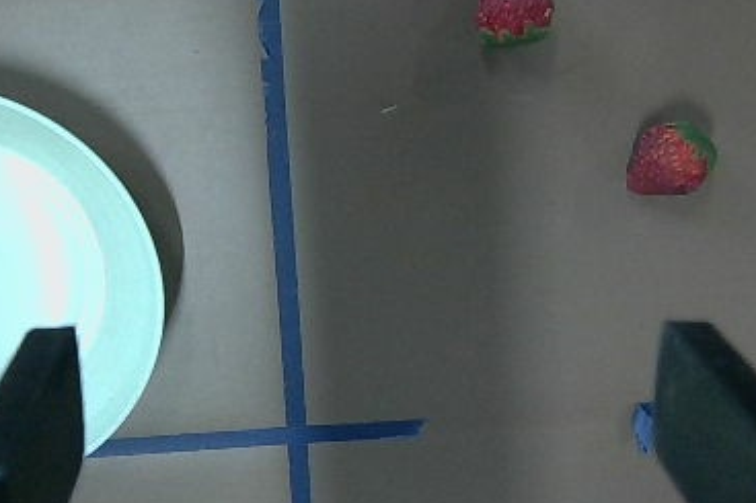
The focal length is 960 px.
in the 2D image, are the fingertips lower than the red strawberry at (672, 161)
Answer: yes
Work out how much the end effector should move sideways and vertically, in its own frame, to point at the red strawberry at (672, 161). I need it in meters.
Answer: right by 0.141 m, then down by 0.031 m
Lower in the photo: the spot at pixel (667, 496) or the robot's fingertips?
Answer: the spot at pixel (667, 496)
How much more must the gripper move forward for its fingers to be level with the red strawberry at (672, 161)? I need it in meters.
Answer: 0.249 m
